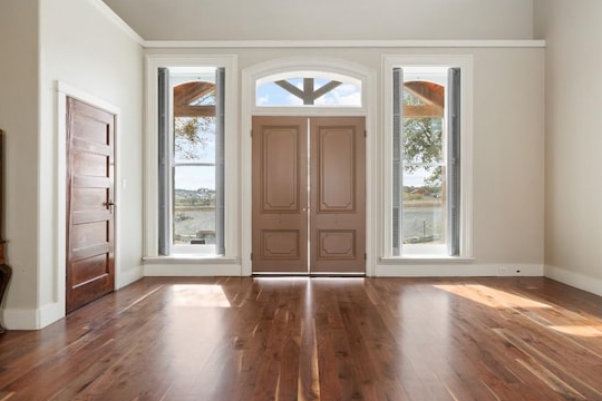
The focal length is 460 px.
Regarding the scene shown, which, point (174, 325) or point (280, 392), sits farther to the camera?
point (174, 325)

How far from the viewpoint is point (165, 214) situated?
6404 mm

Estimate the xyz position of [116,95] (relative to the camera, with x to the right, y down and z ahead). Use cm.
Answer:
(-220, -125, 545)

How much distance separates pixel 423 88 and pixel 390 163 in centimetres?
120

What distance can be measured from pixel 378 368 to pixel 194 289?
310 cm

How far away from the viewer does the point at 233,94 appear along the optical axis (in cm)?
625

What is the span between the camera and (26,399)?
248cm

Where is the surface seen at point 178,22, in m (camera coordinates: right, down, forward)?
(-1.71, -2.48, 6.39)

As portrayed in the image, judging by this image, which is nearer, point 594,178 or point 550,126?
point 594,178

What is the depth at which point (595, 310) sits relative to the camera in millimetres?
4378

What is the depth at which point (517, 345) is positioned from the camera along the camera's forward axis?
10.9 ft

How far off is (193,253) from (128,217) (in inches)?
41.6

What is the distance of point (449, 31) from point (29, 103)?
5.25m

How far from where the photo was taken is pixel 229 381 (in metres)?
2.69

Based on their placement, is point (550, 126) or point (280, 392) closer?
point (280, 392)

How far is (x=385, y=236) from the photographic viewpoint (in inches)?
245

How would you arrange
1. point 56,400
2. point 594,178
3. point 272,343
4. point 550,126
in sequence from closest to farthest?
1. point 56,400
2. point 272,343
3. point 594,178
4. point 550,126

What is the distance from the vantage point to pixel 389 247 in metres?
6.23

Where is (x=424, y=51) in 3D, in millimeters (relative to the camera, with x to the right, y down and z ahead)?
(1684, -2034, 6200)

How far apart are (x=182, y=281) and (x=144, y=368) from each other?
10.0ft

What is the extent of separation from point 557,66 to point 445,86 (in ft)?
4.62

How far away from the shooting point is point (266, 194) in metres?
6.30

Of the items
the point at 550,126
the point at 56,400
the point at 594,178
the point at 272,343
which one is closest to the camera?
the point at 56,400
